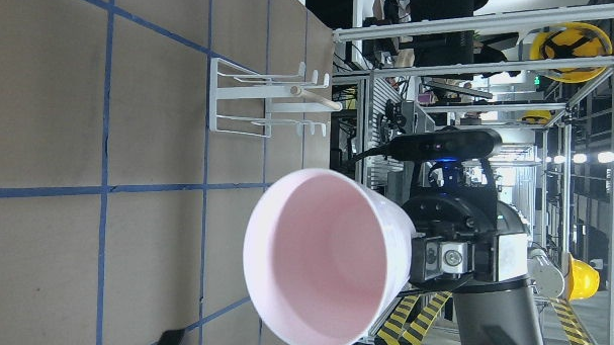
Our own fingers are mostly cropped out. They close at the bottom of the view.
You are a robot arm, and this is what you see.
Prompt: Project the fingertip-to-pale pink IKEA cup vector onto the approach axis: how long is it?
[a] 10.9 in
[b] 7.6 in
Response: b

